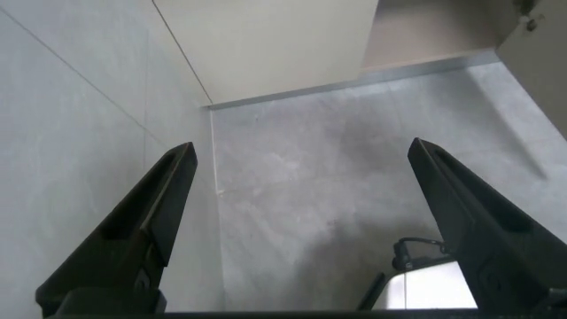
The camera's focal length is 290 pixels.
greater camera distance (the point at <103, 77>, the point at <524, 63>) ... point at <524, 63>
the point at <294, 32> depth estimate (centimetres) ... 57.3
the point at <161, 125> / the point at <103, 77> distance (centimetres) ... 15.3
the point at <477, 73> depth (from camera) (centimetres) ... 85.9
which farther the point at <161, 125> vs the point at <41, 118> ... point at <161, 125>
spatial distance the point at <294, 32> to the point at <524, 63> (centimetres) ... 56.0
